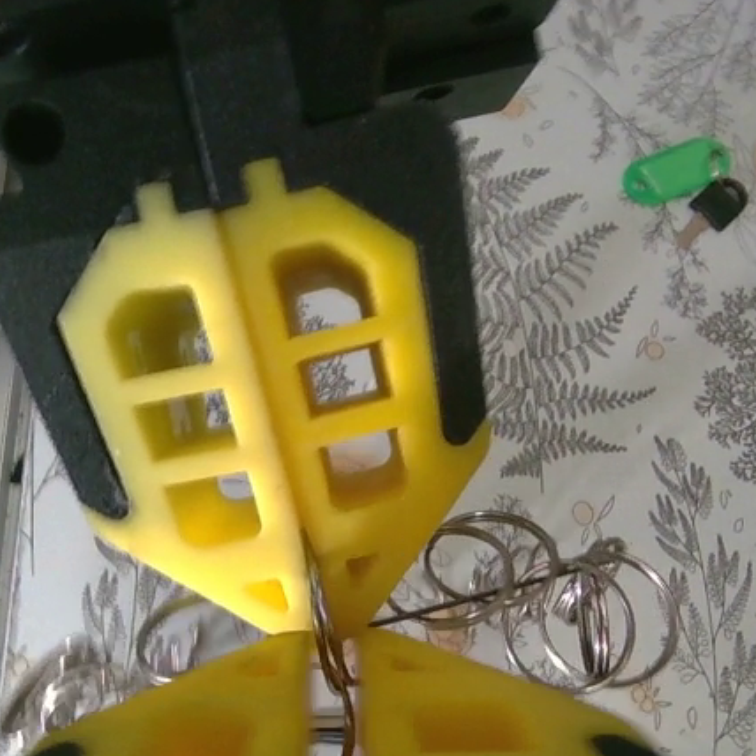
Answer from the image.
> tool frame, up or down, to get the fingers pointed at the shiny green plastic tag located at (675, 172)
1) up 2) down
1
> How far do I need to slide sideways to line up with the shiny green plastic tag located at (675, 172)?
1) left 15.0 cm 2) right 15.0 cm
2
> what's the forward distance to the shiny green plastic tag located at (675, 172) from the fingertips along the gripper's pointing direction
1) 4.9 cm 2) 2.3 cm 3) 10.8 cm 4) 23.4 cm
4
